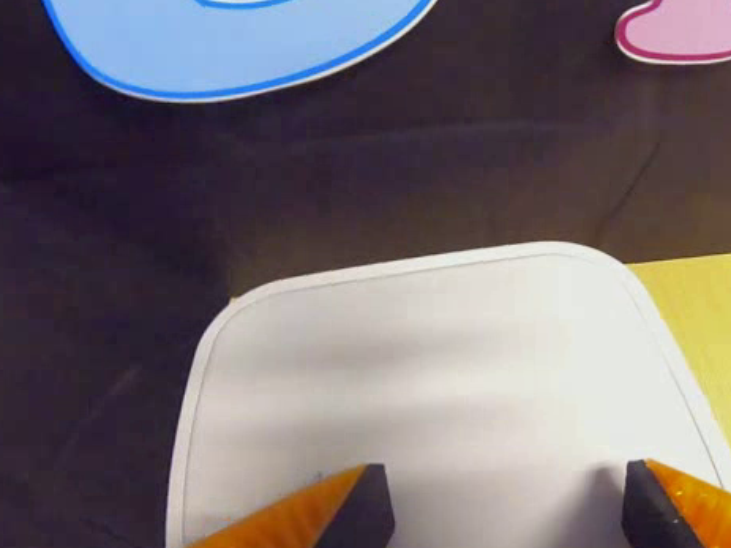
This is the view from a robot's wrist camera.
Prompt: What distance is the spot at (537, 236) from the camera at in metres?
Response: 0.50 metres.

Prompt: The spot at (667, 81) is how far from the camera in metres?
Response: 0.32 metres.

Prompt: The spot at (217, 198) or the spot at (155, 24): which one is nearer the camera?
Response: The spot at (155, 24).

